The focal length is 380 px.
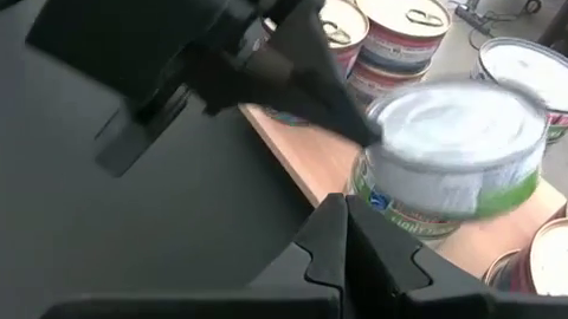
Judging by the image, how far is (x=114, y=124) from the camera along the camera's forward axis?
0.181m

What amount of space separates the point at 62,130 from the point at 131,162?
221mm

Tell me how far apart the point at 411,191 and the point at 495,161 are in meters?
0.043

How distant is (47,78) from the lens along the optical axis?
15.72 inches

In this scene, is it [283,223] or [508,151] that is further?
[283,223]

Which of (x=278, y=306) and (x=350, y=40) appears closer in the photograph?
(x=278, y=306)

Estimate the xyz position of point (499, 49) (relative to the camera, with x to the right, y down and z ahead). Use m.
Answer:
(0.161, -0.082, 0.271)

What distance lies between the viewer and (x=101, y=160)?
0.183 metres

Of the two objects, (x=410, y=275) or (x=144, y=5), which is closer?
(x=410, y=275)

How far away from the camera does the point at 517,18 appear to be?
244.1cm

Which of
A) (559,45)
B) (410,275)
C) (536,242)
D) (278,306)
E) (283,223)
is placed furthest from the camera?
(559,45)

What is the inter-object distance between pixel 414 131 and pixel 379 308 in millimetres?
146

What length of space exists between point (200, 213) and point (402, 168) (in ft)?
0.610

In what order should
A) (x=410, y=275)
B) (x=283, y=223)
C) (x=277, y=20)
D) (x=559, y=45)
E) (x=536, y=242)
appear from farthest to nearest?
(x=559, y=45) > (x=283, y=223) > (x=536, y=242) > (x=277, y=20) > (x=410, y=275)

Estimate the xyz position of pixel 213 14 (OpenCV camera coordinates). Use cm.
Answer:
(-1.9, -4.0, 10.6)

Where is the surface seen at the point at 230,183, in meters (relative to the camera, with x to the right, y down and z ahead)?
(-0.046, 0.021, 0.345)

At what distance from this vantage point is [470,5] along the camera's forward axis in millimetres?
2476

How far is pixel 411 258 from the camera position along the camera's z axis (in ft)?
0.224

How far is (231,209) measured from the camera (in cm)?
32.9

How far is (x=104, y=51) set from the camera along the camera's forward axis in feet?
0.357

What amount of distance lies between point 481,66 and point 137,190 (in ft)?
0.930

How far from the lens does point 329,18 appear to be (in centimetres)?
29.6

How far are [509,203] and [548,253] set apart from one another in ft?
0.099
